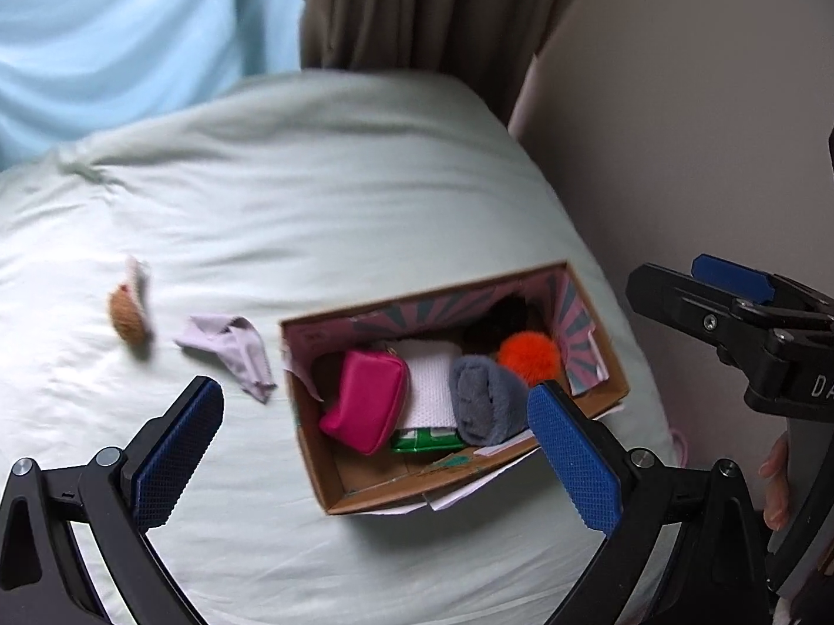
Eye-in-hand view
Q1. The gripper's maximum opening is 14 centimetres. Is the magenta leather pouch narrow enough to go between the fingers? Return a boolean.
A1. True

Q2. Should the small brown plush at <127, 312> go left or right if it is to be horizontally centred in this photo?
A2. Right

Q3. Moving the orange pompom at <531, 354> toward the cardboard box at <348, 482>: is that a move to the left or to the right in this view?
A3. Left

